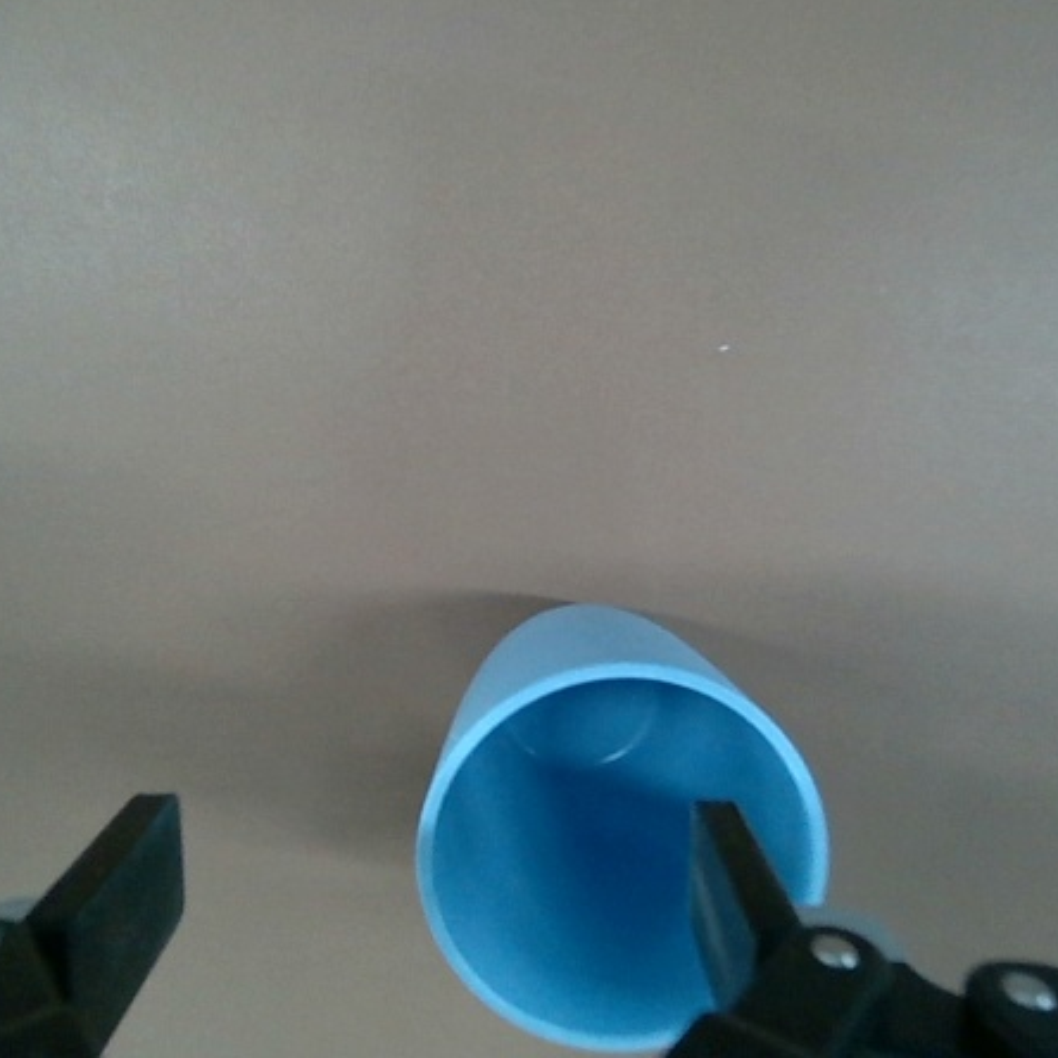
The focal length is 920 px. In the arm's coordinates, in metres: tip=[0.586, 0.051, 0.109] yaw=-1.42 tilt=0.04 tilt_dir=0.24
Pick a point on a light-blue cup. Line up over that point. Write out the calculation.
Light-blue cup: pixel (597, 726)
Spot straight below the gripper: (448, 798)
Gap right in the picture ≈ 0.039 m
Gap up in the picture ≈ -0.020 m (as if seen from straight overhead; perspective puts the point's pixel above the landing spot)
Picture right, in the arm's axes = (cos(yaw), sin(yaw)) = (cos(-1.42), sin(-1.42)) = (0.150, -0.989)
Picture up, in the arm's axes = (-sin(yaw), cos(yaw)) = (0.989, 0.150)
Move = gap right × picture right + gap up × picture up = 0.039 × (0.150, -0.989) + (-0.020) × (0.989, 0.150) = (-0.014, -0.042) m
Target = tip + move = (0.586, 0.051) + (-0.014, -0.042) = (0.572, 0.009) m
Distance to move = √((-0.014)² + (-0.042)²) = 0.044 m
Already lined up (within 0.02 m)? 0.044 ≥ 0.02, so no
